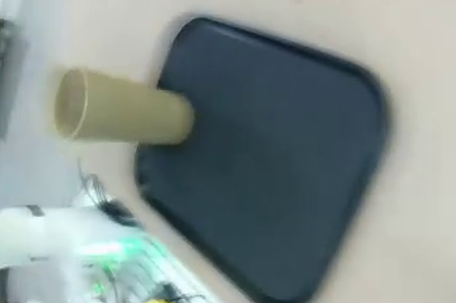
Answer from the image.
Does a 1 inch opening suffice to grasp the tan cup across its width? No
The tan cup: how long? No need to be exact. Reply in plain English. From one end to the other, the tan cup is roughly 7 inches.
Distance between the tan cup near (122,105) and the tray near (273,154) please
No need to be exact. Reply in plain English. The tan cup and the tray sit about 7 inches from each other.
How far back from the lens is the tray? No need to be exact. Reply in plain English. The tray has a depth from the camera of 19 inches.
